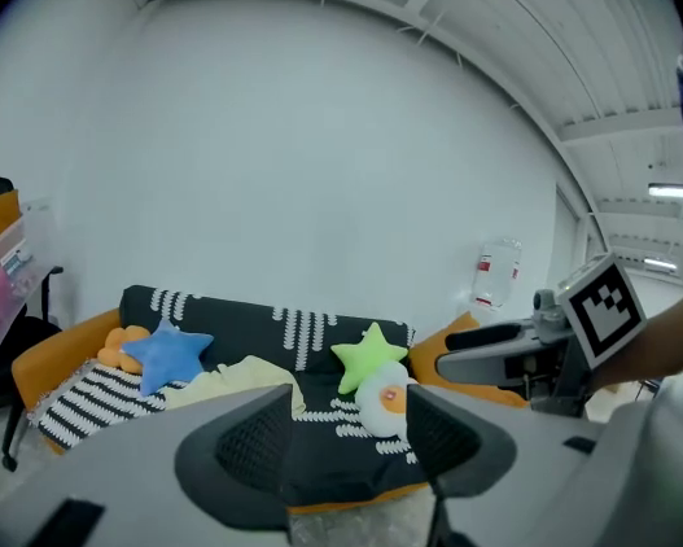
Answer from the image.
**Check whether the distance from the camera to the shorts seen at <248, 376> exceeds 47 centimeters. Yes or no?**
yes

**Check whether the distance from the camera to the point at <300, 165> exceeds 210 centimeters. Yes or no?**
no

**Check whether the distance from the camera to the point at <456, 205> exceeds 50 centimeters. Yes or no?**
yes

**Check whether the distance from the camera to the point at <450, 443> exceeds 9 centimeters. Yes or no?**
no

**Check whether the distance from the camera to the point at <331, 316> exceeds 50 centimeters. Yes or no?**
yes

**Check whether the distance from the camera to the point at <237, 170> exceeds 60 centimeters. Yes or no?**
yes

